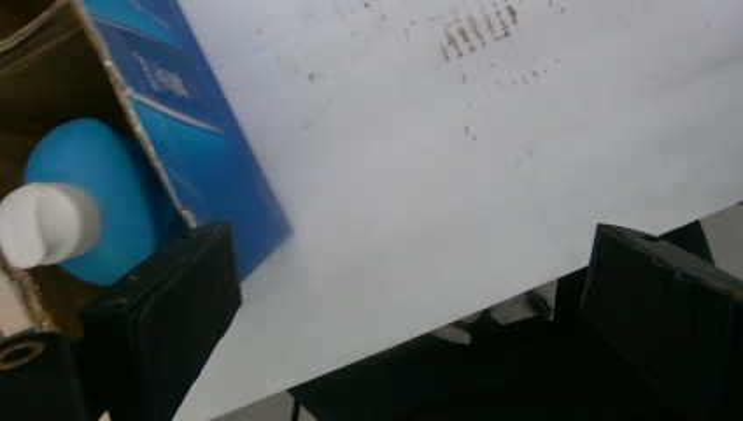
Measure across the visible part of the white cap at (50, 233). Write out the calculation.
Real span ≈ 3.2 cm
Edges: (50, 183), (50, 264)
Apparent span = 264 - 183 = 81 px
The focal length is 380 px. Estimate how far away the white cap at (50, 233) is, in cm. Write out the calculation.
Distance = focal length × real span / apparent span = 380 × 3.2 / 81 = 15.0 cm
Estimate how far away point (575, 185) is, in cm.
34.8
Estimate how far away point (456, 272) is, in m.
0.358
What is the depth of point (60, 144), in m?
0.178
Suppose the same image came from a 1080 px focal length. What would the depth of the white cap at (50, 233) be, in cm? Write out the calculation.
Distance = focal length × real span / apparent span = 1080 × 3.2 / 81 = 42.7 cm
